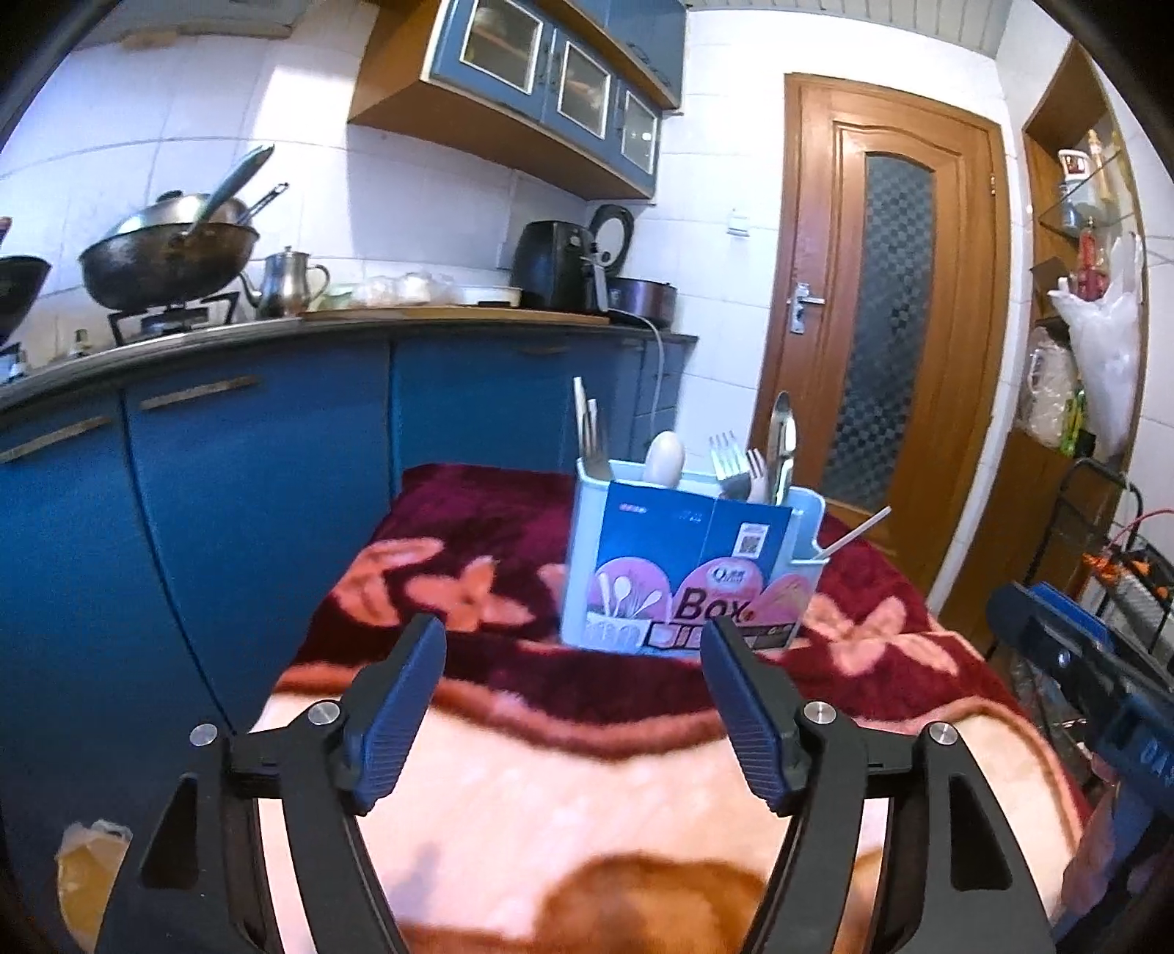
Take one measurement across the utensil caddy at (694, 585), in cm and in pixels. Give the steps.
Physical size ≈ 13.5 cm
Endpoints: (687, 657), (706, 474)
Size in pixels = √((706 - 687)² + (657 - 474)²) = 184 px
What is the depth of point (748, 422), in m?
1.54
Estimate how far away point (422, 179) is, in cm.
96.1
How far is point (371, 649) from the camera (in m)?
0.27
